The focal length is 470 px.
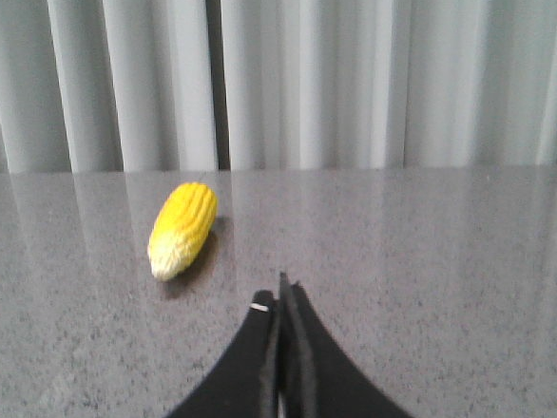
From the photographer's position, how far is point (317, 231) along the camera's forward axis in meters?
0.48

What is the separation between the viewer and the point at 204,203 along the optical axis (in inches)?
18.23

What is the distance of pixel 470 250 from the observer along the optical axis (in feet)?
1.42

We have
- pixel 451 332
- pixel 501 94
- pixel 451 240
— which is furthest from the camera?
pixel 501 94

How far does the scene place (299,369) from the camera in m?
0.08

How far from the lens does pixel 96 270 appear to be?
412 millimetres

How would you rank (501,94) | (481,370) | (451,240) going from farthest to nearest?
(501,94) > (451,240) > (481,370)

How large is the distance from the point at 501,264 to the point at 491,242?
1.86 inches

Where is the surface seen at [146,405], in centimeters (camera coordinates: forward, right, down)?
(25.8, -7.1, 10.6)

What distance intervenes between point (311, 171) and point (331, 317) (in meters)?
0.40

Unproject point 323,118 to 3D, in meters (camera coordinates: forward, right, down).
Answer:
(0.710, 0.069, -0.138)

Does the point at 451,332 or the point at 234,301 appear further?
the point at 234,301

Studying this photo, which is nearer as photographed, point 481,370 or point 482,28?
point 481,370

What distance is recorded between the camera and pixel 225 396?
0.07 meters

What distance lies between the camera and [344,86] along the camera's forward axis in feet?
2.32

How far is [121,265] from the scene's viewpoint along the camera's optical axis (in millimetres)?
420

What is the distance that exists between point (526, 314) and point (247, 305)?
195mm

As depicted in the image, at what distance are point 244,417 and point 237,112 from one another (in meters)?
0.69

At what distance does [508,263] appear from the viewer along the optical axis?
40.5 centimetres

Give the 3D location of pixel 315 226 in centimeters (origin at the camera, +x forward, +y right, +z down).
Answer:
(49.6, 3.9, 1.9)

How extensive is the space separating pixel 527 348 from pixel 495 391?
0.05m

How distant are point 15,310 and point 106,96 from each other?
48.6 cm

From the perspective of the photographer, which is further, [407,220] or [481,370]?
[407,220]
